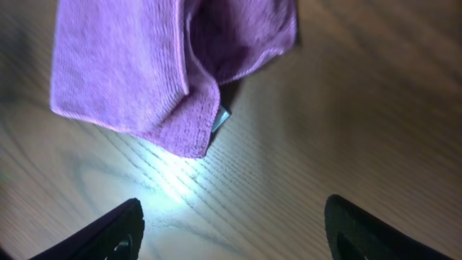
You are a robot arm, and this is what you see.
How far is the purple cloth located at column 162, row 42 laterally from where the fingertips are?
left 4.2 centimeters

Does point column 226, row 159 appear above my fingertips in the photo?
yes

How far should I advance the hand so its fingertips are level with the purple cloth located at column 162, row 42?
~8.4 centimeters

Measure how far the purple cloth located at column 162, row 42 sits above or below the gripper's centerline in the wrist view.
up 6.0 centimeters

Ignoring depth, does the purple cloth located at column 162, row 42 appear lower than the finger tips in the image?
no

